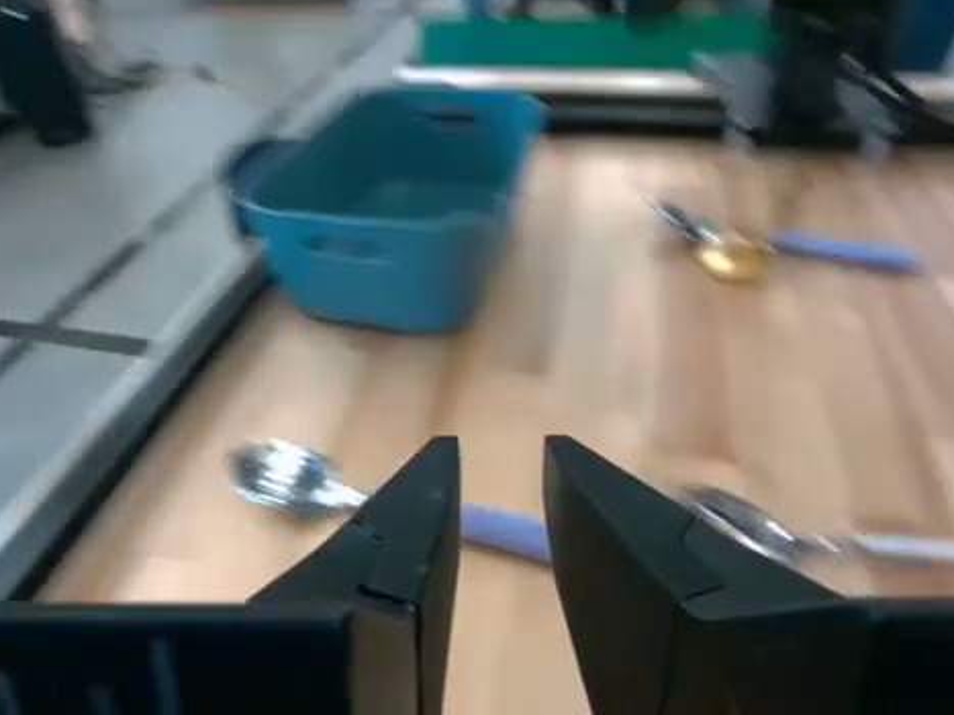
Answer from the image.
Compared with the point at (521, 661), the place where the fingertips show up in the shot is higher.
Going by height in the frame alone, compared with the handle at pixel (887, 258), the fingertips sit lower.
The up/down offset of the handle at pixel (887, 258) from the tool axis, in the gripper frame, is 3.0 cm down.
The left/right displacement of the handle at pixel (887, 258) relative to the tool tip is 26.7 cm right.
